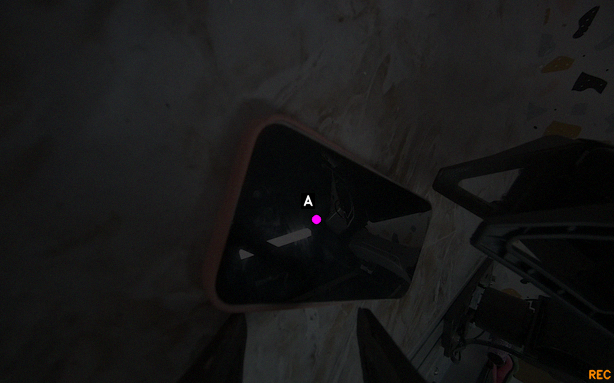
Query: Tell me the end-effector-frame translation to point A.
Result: right by 0.7 cm, up by 3.6 cm and forward by 2.5 cm
